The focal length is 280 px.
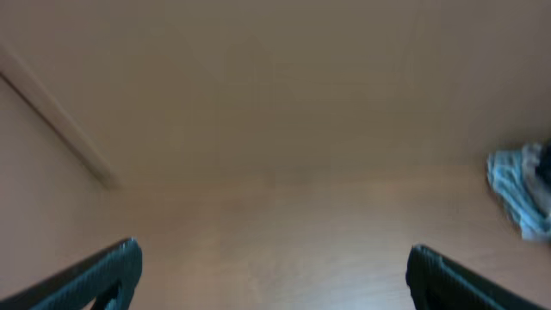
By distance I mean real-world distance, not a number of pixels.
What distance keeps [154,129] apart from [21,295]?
60.8 centimetres

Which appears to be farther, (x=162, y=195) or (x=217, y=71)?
(x=162, y=195)

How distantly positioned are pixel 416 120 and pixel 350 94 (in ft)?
0.57

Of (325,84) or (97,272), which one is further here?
(325,84)

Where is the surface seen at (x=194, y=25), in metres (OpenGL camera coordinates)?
(-0.134, 0.212, -0.451)

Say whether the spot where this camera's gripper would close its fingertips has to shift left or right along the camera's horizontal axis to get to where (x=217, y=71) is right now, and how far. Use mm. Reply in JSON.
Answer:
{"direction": "left", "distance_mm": 108}

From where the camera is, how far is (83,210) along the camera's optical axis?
73.8 centimetres

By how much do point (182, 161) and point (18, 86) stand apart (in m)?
0.34

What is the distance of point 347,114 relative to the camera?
1.957ft

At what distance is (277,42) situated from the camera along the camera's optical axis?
1.564ft

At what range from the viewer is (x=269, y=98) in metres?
0.56

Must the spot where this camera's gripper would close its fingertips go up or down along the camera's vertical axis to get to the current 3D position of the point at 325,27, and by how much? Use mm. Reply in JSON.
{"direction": "up", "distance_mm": 246}

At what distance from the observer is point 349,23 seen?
0.45m

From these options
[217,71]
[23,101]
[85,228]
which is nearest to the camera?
[217,71]

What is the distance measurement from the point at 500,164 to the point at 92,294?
0.90m

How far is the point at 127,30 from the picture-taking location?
455 millimetres

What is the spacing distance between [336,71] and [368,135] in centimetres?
19.6

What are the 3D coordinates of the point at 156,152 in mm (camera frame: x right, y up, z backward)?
(-291, 8, -675)

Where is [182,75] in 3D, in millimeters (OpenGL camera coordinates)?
(-174, 150, -519)

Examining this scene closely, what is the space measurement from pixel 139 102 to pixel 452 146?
72.3 cm

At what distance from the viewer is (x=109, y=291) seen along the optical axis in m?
0.08

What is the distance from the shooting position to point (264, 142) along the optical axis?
0.66 m

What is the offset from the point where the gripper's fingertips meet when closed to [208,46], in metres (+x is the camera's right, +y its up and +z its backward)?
(-0.116, 0.221, -0.384)

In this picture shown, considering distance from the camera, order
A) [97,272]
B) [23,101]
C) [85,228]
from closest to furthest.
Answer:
[97,272] < [23,101] < [85,228]

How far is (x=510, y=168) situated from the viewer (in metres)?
0.68

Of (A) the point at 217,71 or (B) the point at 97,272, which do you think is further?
(A) the point at 217,71

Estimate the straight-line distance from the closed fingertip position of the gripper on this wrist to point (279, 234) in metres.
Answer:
0.58
